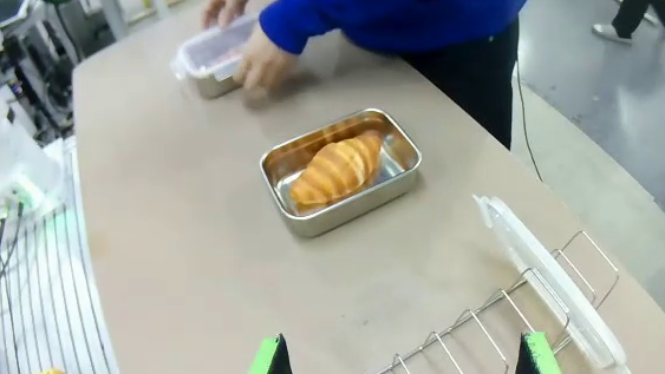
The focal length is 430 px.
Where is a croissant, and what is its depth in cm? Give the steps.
Location: (344, 165)
Endpoints: (289, 192), (380, 151)
Size in pixels = √((380 − 289)² + (192 − 151)²) = 100 px
Physical size ≈ 13.3 cm
Distance from the camera = focal length × physical size ÷ size in pixels = 430 × 13.3 ÷ 100 = 57.2 cm
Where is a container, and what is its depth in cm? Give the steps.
Location: (284, 161)
Endpoints: (276, 200), (409, 139)
Size in pixels = √((409 − 276)² + (200 − 139)²) = 146 px
Physical size ≈ 19.2 cm
Distance from the camera = focal length × physical size ÷ size in pixels = 430 × 19.2 ÷ 146 = 56.5 cm
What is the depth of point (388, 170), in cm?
57.9
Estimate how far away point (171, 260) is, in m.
0.518
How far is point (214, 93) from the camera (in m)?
0.684
